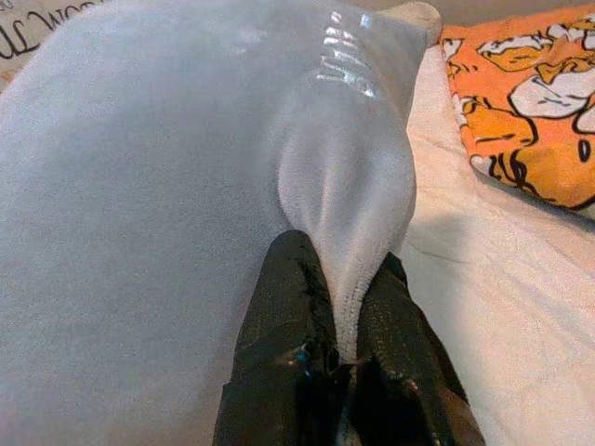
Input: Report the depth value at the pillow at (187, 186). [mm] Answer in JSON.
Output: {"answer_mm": 108}
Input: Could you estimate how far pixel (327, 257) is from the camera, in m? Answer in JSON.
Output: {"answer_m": 0.082}
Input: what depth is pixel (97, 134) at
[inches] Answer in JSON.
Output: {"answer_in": 4.4}
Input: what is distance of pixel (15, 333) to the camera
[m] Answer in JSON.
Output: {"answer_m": 0.082}
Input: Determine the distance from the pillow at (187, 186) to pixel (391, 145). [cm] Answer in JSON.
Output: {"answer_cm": 6.0}
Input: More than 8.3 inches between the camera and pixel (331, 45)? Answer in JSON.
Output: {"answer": false}
